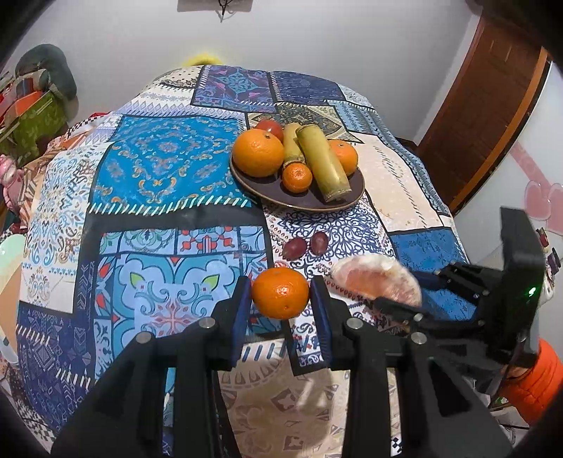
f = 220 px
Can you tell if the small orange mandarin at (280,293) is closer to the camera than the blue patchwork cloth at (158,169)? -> yes
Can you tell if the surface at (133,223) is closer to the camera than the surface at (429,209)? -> yes
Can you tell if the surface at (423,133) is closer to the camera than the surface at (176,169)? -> no
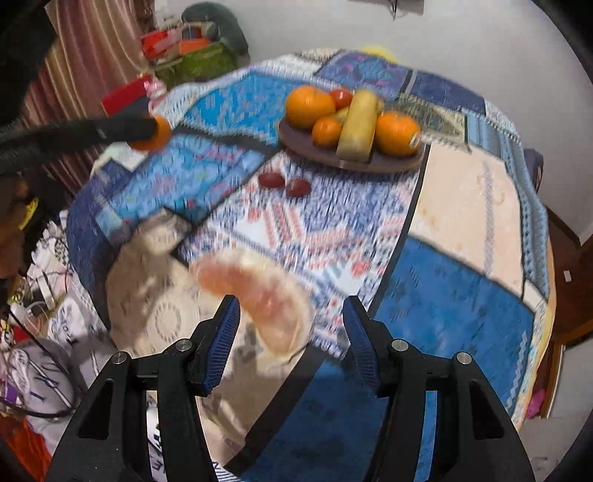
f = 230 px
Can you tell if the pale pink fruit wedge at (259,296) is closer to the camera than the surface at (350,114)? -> yes
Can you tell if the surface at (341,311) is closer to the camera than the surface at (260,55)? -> yes
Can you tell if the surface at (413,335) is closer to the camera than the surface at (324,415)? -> no
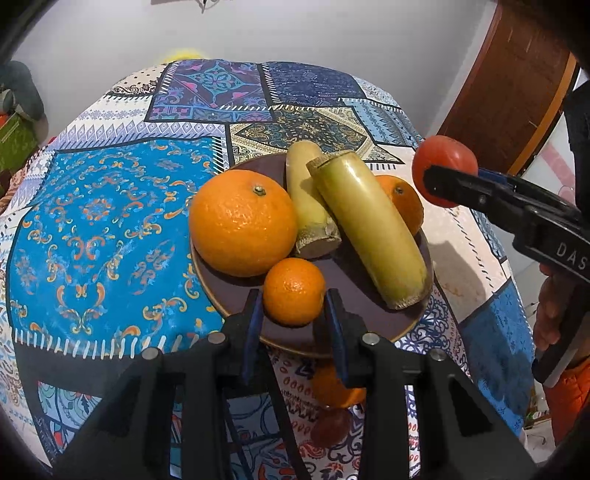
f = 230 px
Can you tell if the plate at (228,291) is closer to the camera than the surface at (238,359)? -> no
